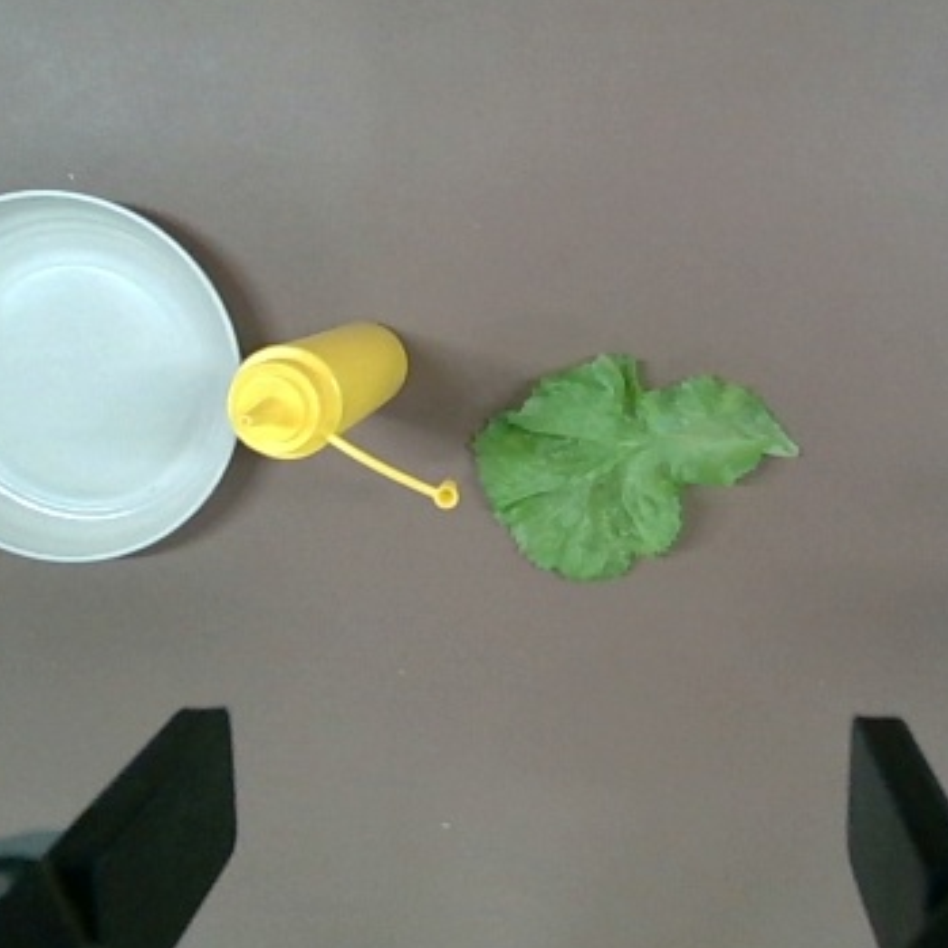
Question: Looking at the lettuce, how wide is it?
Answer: Just about 14.1 centimetres.

